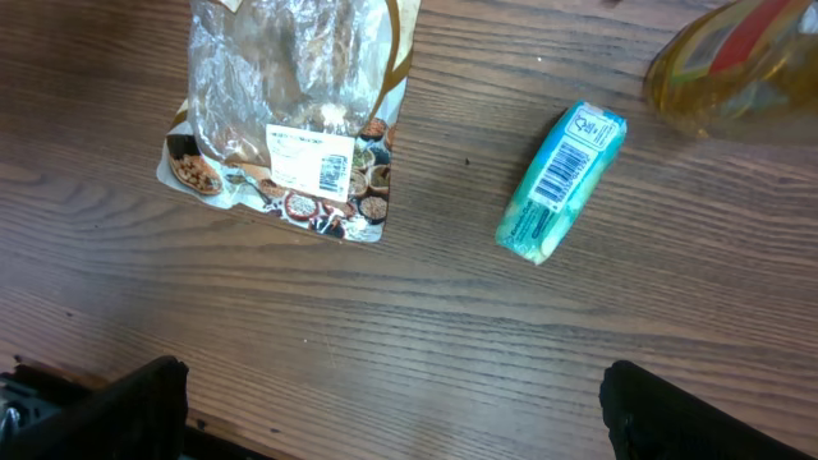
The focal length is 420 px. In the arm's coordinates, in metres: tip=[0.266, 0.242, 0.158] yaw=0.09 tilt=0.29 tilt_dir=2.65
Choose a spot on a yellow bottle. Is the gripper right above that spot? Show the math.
Yellow bottle: pixel (731, 83)
Where the gripper would land: (473, 214)
Error right in the picture ≈ 0.088 m
Error up in the picture ≈ 0.068 m
Picture right, in the arm's axes = (cos(yaw), sin(yaw)) = (cos(0.09), sin(0.09)) = (0.996, 0.090)
Picture up, in the arm's axes = (-sin(yaw), cos(yaw)) = (-0.090, 0.996)
Move = error right × picture right + error up × picture up = 0.088 × (0.996, 0.090) + 0.068 × (-0.090, 0.996) = (0.082, 0.076) m
Goal = tip + move = (0.266, 0.242) + (0.082, 0.076) = (0.348, 0.318) m
Distance to move = √(0.082² + 0.076²) = 0.112 m
Lined up (within 0.02 m)? 0.112 ≥ 0.02, so no
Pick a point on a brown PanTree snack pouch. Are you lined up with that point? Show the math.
Brown PanTree snack pouch: pixel (279, 139)
Where the gripper would land: (473, 214)
Error right in the picture ≈ -0.108 m
Error up in the picture ≈ 0.044 m
Picture right, in the arm's axes = (cos(yaw), sin(yaw)) = (cos(0.09), sin(0.09)) = (0.996, 0.090)
Picture up, in the arm's axes = (-sin(yaw), cos(yaw)) = (-0.090, 0.996)
Move = error right × picture right + error up × picture up = -0.108 × (0.996, 0.090) + 0.044 × (-0.090, 0.996) = (-0.112, 0.034) m
Goal = tip + move = (0.266, 0.242) + (-0.112, 0.034) = (0.154, 0.276) m
Distance to move = √((-0.112)² + 0.034²) = 0.117 m
Lined up (within 0.02 m)? 0.117 ≥ 0.02, so no
